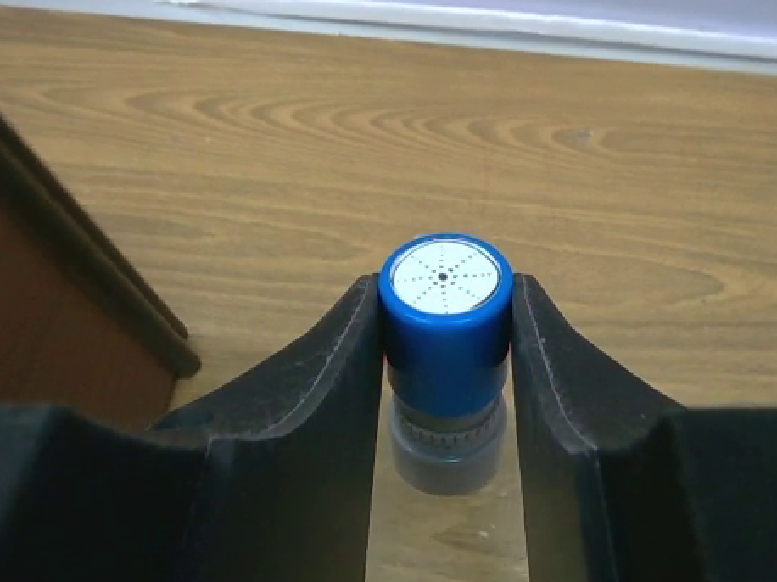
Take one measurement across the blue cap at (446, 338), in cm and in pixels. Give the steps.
Actual size ≈ 3.9 cm
Opposite edges: (446, 233), (446, 416)
Size in the image = 416 − 233 = 183 px
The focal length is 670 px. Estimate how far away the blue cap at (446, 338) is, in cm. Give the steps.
Distance from the camera = focal length × actual size ÷ size in the image = 670 × 3.9 ÷ 183 = 14.3 cm
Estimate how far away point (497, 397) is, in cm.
14.7
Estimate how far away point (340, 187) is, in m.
0.306
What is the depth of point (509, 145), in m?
0.323
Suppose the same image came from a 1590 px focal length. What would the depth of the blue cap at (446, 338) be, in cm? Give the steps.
Distance from the camera = focal length × actual size ÷ size in the image = 1590 × 3.9 ÷ 183 = 33.9 cm
